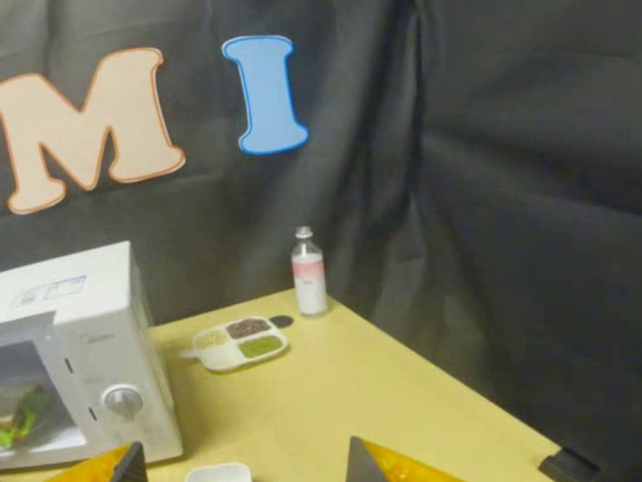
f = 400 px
Input: distance from camera to the spot at pixel (343,238)?
Output: 95.3 centimeters
Input: Find which of the spot at pixel (90,291) and the spot at pixel (385,194) lies farther from the camera.
Output: the spot at pixel (385,194)
Input: At what distance from the camera does the spot at pixel (21,183) appear?
Output: 59.9 centimeters
Input: How far is the spot at pixel (332,247) from me, looking through this camera?
Output: 94.4 centimeters
Input: what is distance of the spot at pixel (140,294) to the camera
Output: 48.0 centimeters
